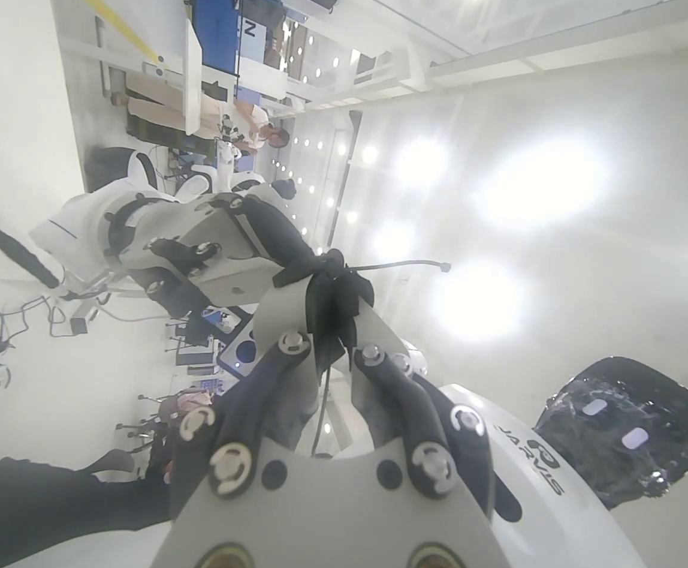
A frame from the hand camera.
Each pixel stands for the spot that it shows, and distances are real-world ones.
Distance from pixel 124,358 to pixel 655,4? 6.62 metres
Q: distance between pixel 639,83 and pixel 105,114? 5.40 metres
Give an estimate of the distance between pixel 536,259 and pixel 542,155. 1.38 metres
